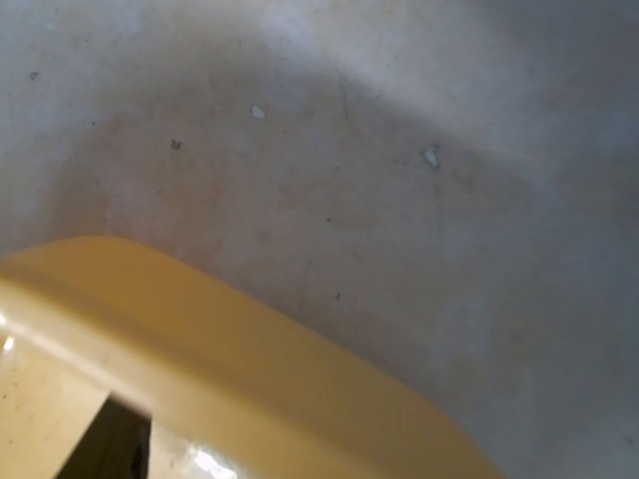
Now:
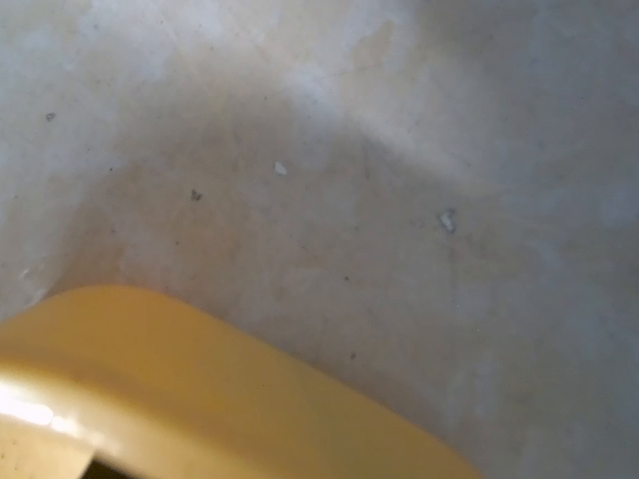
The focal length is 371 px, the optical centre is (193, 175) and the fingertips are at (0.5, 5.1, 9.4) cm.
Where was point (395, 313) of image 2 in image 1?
[379, 251]
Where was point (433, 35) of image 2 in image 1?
out of view
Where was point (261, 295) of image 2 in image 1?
[244, 239]
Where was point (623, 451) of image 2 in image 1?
[625, 388]
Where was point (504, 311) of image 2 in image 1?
[495, 246]
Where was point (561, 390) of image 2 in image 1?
[557, 326]
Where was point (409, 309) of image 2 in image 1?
[394, 247]
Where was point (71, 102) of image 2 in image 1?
[52, 60]
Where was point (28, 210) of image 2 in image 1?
[18, 166]
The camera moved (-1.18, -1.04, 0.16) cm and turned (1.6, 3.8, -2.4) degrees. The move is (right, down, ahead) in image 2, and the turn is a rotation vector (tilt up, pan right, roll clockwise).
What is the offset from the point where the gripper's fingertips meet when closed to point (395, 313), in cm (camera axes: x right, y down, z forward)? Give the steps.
Same point in image 1: (379, 251)
Lens distortion: small
Without the rotation = (379, 251) rotated by (-1.6, -3.8, 2.4) degrees = (347, 266)
Parallax in x = 347 − 395 = -48 px
Pixels from centre = 347 − 193 = 154 px
Depth = (focal length × move right − pixels from centre × move ahead) ÷ parallax = (371 × (-1.18) − 154 × 0.16) ÷ (-48) = (-437.78 − 24.64) ÷ (-48) = -462.42 ÷ (-48) = 9.6 cm
Right of the camera ≈ 5.2 cm
Down from the camera ≈ 3.3 cm
Offset = (right, down, depth) − fingertips = (5.2, 3.3, 9.6) − (0.5, 5.1, 9.4) = (4.7, -1.8, 0.2) cm
Between the fingers? maybe
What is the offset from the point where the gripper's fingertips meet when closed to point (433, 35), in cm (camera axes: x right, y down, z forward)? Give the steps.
Same point in image 1: out of view, so can't triangulate
Depth by eye ≈ 9.5 cm
Right of the camera ≈ 6.1 cm
Down from the camera ≈ -3.3 cm
Offset = (right, down, depth) − fingertips = (6.1, -3.3, 9.5) − (0.5, 5.1, 9.4) = (5.6, -8.4, 0.1) cm
Between the fingers? no
